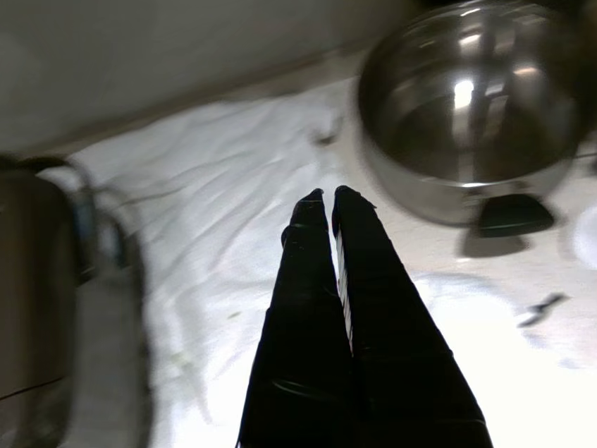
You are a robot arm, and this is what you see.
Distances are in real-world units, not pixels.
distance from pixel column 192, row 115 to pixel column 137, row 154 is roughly 3.9 inches
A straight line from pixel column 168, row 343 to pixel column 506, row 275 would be 15.0 inches long.
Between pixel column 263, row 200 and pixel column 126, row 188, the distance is 8.4 inches.
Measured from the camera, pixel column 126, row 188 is 25.7 inches away.
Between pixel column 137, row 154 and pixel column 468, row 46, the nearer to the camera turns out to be pixel column 468, row 46.
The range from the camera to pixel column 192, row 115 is 26.3 inches.
